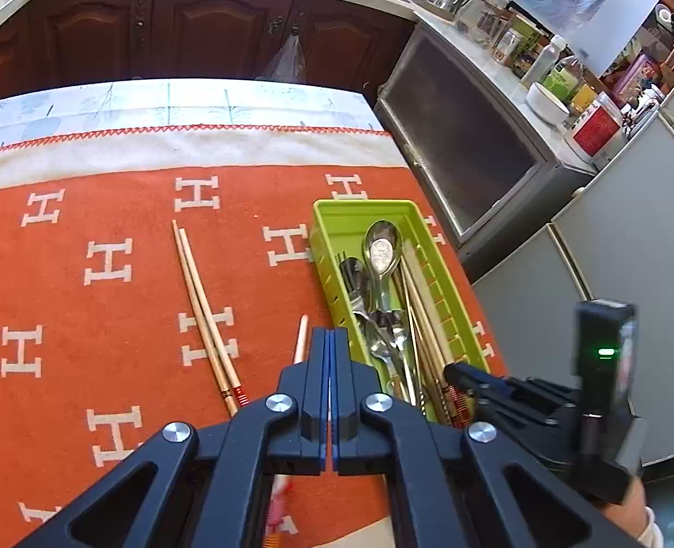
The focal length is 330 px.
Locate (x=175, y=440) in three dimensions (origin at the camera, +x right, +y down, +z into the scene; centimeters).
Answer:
(-3.7, 4.0, 6.5)

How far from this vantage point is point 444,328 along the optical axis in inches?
12.47

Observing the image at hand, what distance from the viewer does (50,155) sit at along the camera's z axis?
260mm

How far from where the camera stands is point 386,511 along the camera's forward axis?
227 mm

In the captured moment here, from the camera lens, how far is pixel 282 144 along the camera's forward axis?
38.8cm

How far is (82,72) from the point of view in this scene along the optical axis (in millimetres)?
569

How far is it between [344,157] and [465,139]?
0.46 meters

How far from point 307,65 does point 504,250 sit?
0.75 m

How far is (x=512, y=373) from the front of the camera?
667 mm

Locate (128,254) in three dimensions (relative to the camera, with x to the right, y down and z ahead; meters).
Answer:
(-0.185, -0.014, 0.256)

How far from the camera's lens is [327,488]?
0.737 feet

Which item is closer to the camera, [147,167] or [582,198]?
[147,167]

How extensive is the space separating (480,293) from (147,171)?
734 millimetres

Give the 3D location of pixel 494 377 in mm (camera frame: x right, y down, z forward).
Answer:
(117, 79, 223)

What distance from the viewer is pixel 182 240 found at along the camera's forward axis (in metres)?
0.28

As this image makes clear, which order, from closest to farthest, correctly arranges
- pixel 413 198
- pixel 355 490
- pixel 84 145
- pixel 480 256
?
pixel 355 490
pixel 84 145
pixel 413 198
pixel 480 256

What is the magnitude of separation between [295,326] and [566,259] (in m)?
0.55

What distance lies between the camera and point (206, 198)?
31.3cm

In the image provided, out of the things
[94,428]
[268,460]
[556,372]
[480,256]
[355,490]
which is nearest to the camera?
[268,460]

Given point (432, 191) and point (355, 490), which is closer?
point (355, 490)

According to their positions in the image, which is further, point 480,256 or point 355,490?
point 480,256

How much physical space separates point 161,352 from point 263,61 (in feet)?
2.83

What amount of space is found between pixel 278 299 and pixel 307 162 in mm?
185
